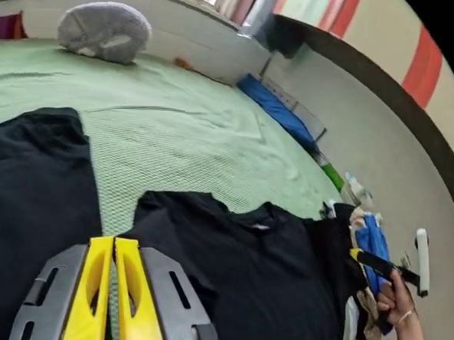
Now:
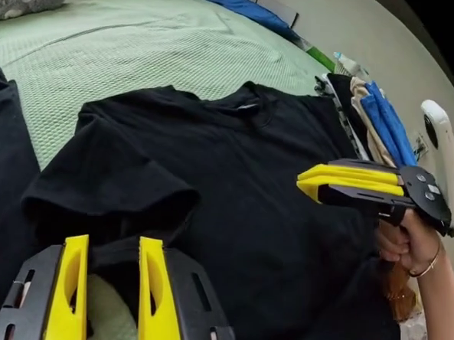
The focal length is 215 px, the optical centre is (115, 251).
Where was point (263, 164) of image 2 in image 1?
[262, 277]
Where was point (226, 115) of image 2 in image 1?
[244, 230]
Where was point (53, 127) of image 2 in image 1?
[116, 199]
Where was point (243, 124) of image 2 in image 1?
[256, 241]
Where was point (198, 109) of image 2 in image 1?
[226, 220]
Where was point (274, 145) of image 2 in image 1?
[274, 262]
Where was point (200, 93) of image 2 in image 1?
[229, 204]
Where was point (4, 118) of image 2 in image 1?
[80, 176]
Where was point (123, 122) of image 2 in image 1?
[171, 218]
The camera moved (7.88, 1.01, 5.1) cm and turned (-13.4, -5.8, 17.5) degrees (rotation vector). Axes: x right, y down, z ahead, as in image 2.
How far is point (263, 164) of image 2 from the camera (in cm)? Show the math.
Match in image 1: (262, 277)
Lens distortion: too large to triangulate
Estimated depth ≈ 25.0 cm
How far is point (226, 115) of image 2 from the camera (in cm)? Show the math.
Match in image 1: (244, 230)
Lens distortion: too large to triangulate
Estimated depth ≈ 26.6 cm
